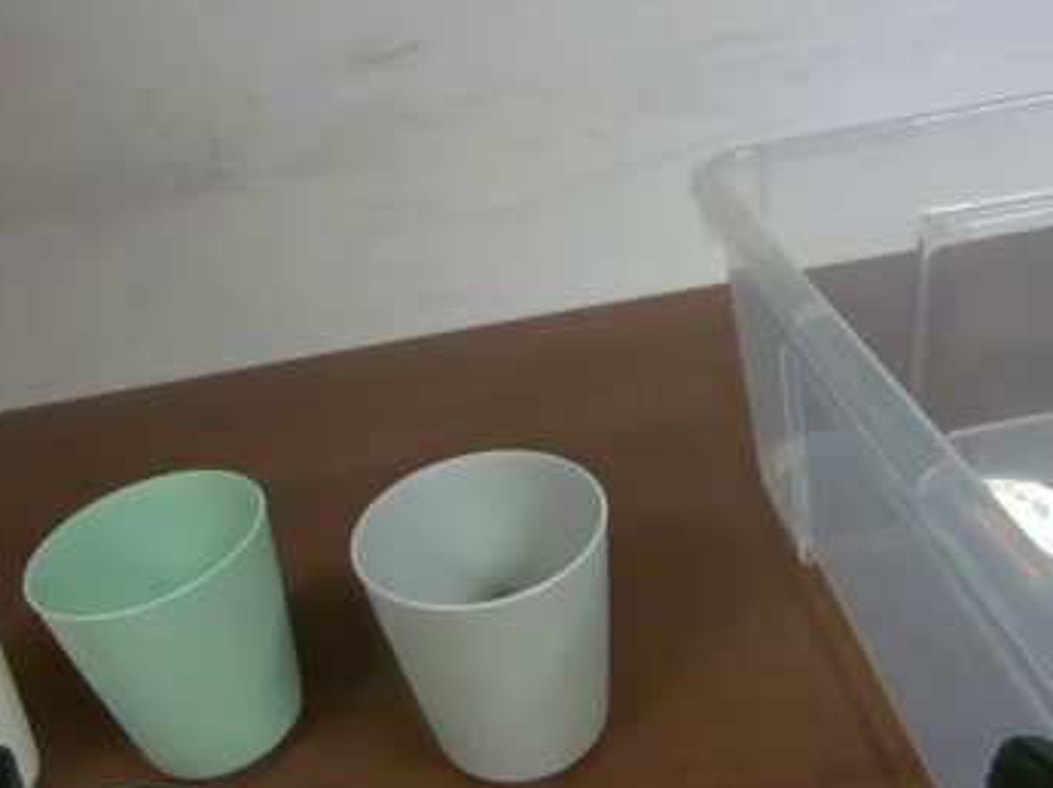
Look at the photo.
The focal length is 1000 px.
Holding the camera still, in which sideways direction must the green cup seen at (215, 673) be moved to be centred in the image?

right

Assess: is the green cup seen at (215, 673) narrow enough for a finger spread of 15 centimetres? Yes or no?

yes

